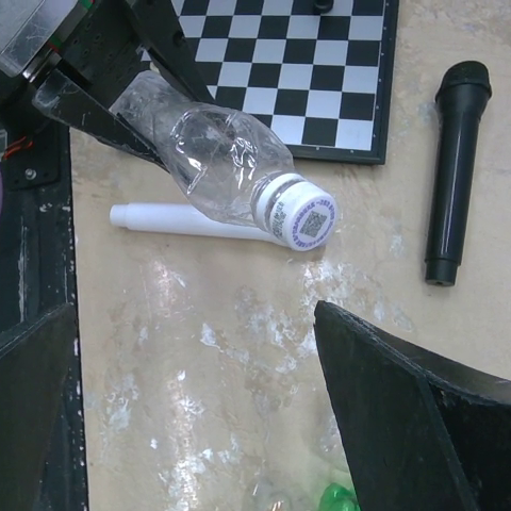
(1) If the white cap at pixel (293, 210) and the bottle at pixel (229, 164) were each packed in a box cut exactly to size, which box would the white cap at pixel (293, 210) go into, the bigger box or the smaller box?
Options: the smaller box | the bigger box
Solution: the smaller box
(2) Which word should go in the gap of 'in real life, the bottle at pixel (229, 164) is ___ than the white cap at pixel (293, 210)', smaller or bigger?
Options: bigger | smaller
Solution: bigger
